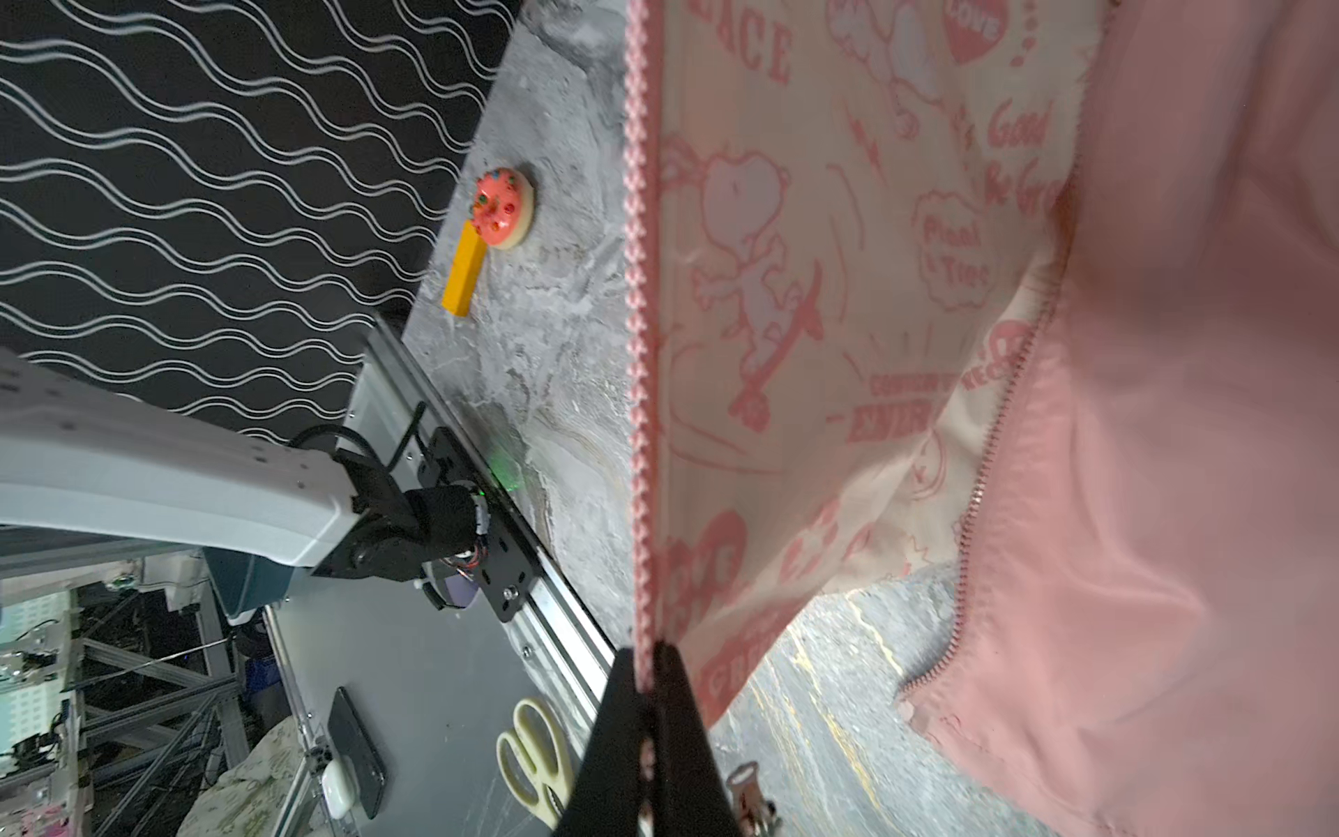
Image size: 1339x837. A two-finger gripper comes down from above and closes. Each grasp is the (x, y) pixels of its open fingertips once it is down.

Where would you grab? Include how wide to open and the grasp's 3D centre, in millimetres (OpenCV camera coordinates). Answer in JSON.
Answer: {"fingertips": [[497, 259], [527, 163]], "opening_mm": 87, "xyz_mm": [-128, -175, 448]}

